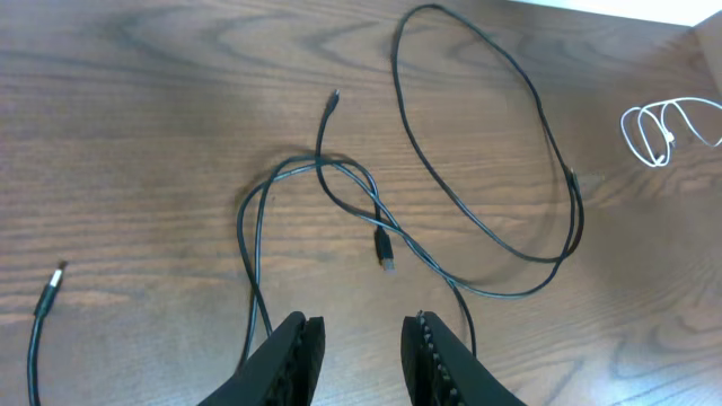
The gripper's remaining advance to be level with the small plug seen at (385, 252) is 25.4 cm.
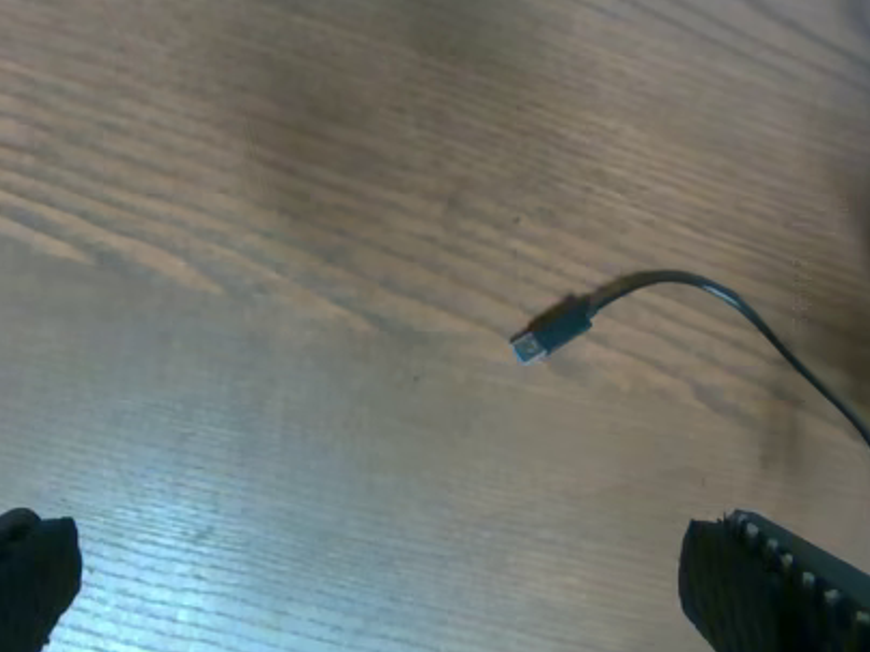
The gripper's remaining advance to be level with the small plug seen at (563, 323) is 24.0 cm.
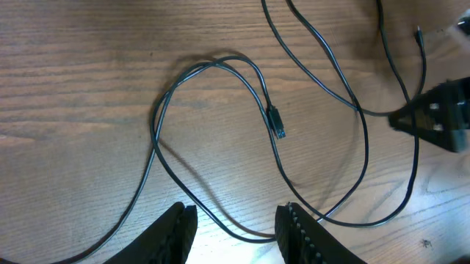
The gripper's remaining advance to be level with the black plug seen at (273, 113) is 21.9 cm.
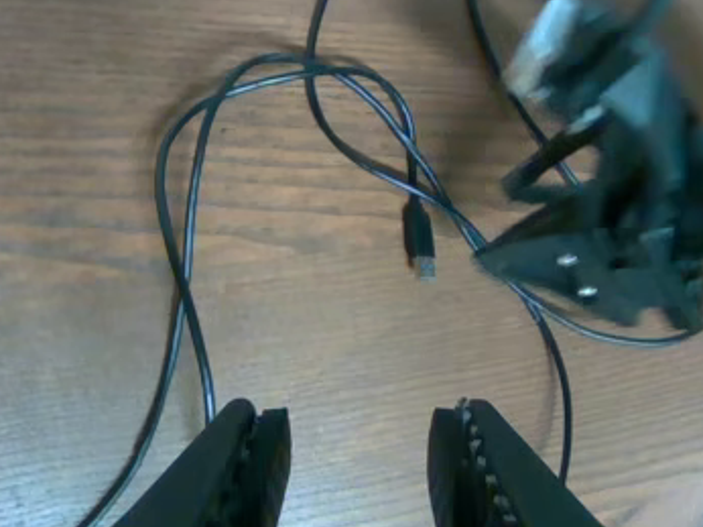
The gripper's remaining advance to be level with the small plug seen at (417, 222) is 26.9 cm.
